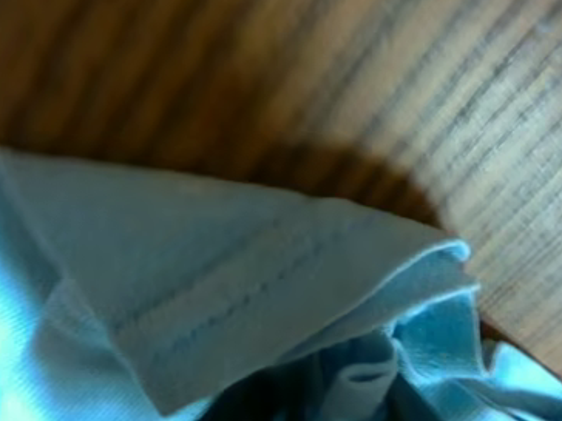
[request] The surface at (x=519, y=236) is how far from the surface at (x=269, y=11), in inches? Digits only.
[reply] 2.2
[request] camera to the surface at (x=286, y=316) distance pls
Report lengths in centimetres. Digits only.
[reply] 7.4
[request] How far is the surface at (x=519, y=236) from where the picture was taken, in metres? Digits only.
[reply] 0.084
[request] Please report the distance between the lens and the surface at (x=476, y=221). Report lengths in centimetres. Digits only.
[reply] 8.2
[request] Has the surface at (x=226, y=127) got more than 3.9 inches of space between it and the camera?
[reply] No.
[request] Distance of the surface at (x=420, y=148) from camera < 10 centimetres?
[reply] Yes.
